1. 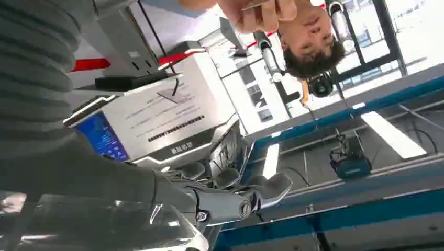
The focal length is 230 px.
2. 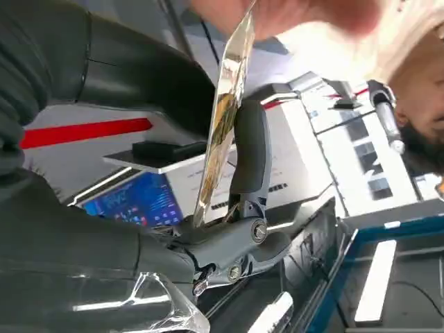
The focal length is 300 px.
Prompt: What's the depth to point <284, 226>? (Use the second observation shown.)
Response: 5.35 meters.

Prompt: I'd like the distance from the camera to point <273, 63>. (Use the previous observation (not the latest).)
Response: 1.90 meters.

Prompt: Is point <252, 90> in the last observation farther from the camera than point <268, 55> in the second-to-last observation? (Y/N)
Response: Y.

